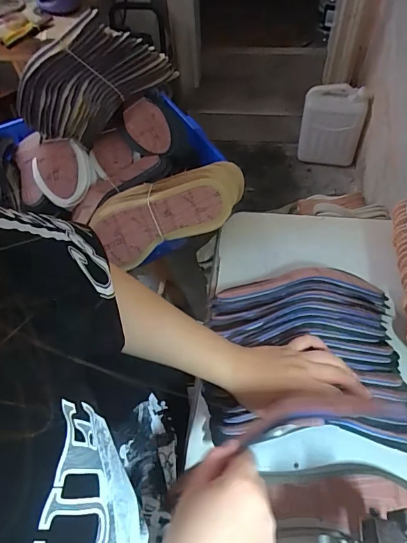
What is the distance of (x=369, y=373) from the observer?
489 mm

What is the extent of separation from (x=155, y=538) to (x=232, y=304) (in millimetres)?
293

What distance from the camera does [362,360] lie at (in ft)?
1.63

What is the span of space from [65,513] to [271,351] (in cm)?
30.7

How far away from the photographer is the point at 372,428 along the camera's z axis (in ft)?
1.48

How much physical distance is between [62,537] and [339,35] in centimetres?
183.7

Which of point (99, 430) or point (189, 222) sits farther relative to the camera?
point (189, 222)

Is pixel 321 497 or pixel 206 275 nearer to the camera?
pixel 321 497

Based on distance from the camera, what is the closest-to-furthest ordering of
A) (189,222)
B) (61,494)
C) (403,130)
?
(61,494), (189,222), (403,130)

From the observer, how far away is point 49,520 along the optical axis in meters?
0.23

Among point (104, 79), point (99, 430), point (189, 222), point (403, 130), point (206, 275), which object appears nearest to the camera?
point (99, 430)

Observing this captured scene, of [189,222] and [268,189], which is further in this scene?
[268,189]

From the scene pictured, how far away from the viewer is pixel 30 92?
76.8cm

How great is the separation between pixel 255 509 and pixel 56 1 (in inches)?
62.61

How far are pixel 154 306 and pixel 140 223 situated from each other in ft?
0.63

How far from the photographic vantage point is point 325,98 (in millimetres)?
1618

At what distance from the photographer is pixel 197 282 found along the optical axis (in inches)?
62.11

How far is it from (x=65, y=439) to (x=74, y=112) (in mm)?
706

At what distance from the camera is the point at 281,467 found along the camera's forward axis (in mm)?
482

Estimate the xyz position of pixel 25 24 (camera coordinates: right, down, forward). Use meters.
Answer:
(-0.592, -0.821, 1.305)

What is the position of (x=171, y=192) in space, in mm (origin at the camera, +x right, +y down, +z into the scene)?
(-51, -126, 622)

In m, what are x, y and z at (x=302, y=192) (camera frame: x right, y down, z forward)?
(0.459, -0.365, 1.819)

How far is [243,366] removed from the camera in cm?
46.0
